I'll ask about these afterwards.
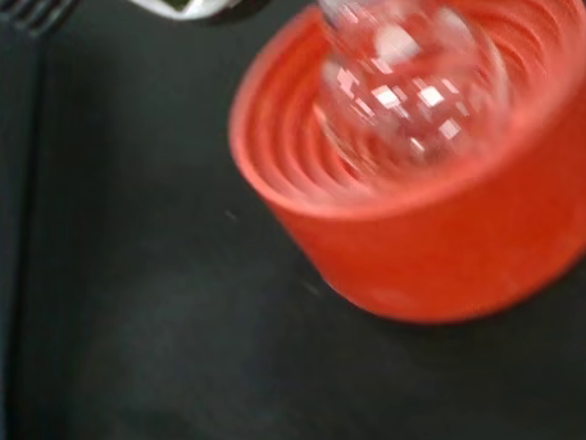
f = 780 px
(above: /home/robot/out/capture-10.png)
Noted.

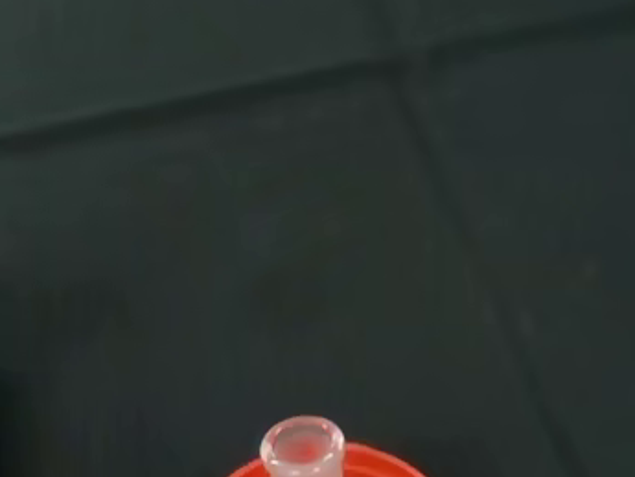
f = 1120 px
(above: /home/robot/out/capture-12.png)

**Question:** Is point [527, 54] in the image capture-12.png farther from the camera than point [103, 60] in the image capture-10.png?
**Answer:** yes

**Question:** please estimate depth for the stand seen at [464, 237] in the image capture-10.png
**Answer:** 17.8 cm

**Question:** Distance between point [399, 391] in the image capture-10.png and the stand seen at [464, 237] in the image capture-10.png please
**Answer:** 4.9 cm

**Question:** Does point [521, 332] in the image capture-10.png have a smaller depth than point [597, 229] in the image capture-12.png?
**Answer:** yes

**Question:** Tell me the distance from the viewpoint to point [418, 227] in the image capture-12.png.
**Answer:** 56.1 cm

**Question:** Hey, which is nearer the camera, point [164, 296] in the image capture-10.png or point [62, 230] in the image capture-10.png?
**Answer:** point [164, 296] in the image capture-10.png

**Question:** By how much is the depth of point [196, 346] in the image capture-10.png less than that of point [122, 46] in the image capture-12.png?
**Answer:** 46.8 cm

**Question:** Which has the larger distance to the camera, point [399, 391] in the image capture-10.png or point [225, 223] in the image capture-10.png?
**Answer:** point [225, 223] in the image capture-10.png

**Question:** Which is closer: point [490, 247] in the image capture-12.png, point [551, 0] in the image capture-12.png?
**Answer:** point [490, 247] in the image capture-12.png

